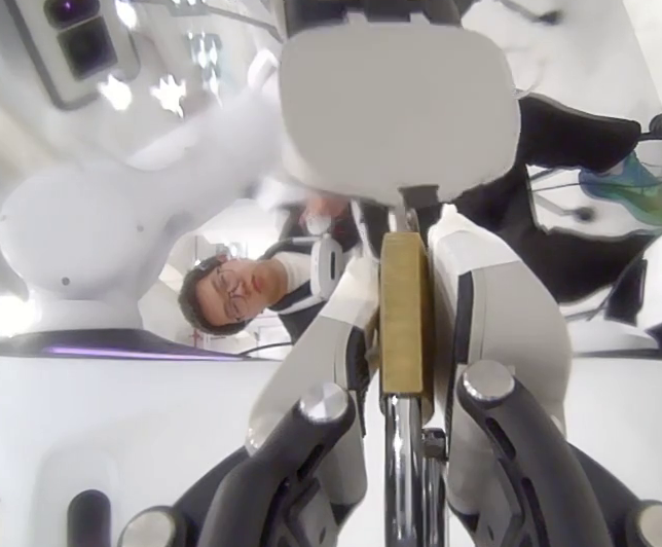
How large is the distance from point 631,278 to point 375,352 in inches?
32.89

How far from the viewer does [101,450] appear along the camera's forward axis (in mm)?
331

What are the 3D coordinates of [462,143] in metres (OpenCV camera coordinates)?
(0.033, -0.033, 0.121)

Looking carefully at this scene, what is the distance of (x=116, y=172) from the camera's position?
0.451m

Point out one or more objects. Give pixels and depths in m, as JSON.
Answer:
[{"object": "silver shackle", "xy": [410, 495], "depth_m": 0.092}]

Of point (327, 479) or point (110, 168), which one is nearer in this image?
point (327, 479)

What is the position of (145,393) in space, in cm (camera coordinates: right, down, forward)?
(-12.5, 8.1, 35.8)

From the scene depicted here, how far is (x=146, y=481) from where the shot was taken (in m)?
0.330

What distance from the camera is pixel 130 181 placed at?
1.487 ft

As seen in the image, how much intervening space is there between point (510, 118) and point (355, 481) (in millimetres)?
97

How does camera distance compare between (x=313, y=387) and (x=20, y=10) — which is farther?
(x=20, y=10)

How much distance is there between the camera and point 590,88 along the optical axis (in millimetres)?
1486

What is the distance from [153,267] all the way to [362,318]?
42.6 cm

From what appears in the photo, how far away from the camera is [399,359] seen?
9.2 centimetres

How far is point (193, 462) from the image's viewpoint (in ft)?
1.116

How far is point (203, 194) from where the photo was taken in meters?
0.490

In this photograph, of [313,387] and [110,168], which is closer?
[313,387]

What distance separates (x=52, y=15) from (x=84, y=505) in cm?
27.6
